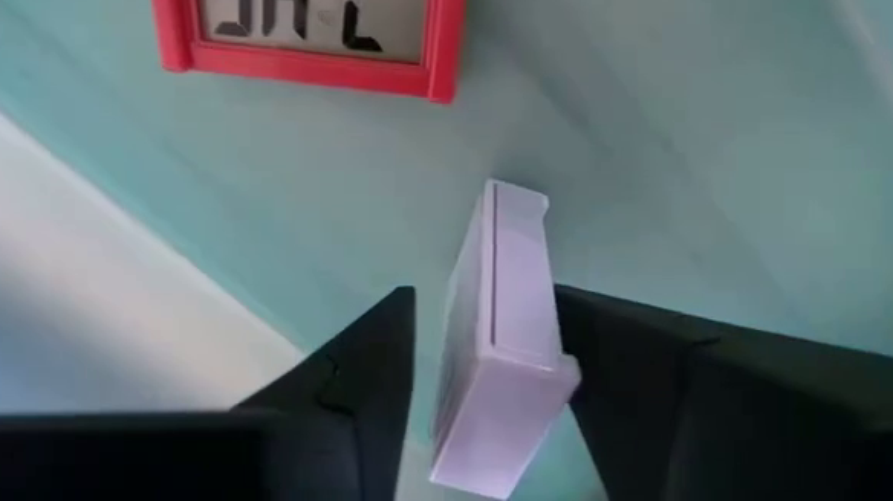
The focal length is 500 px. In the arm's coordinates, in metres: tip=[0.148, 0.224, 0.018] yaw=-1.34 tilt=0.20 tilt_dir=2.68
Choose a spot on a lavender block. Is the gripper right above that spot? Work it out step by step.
Lavender block: at (496, 333)
Going straight down, the gripper lands at: (487, 308)
Gap right in the picture ≈ 0.002 m
Gap up in the picture ≈ 0.012 m (as if seen from straight overhead; perspective puts the point's pixel below the landing spot)
Picture right, in the arm's axes = (cos(yaw), sin(yaw)) = (cos(-1.34), sin(-1.34)) = (0.229, -0.973)
Picture up, in the arm's axes = (-sin(yaw), cos(yaw)) = (0.973, 0.229)
Move = gap right * picture right + gap up * picture up = 0.002 * (0.229, -0.973) + 0.012 * (0.973, 0.229) = (0.012, 0.001) m
Target = tip + move = (0.148, 0.224) + (0.012, 0.001) = (0.160, 0.225) m
Distance to move = sqrt(0.012^2 + 0.001^2) = 0.012 m
Lined up (within 0.02 m)? 0.012 < 0.02, so yes
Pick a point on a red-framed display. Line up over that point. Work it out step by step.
Red-framed display: at (312, 20)
Going straight down, the gripper lands at: (487, 308)
Gap right in the picture ≈ -0.039 m
Gap up in the picture ≈ 0.056 m
Picture right, in the arm's axes = (cos(yaw), sin(yaw)) = (cos(-1.34), sin(-1.34)) = (0.229, -0.973)
Picture up, in the arm's axes = (-sin(yaw), cos(yaw)) = (0.973, 0.229)
Move = gap right * picture right + gap up * picture up = -0.039 * (0.229, -0.973) + 0.056 * (0.973, 0.229) = (0.046, 0.051) m
Target = tip + move = (0.148, 0.224) + (0.046, 0.051) = (0.194, 0.275) m
Distance to move = sqrt(0.046^2 + 0.051^2) = 0.069 m
Lined up already (within 0.02 m)? 0.069 >= 0.02, so no
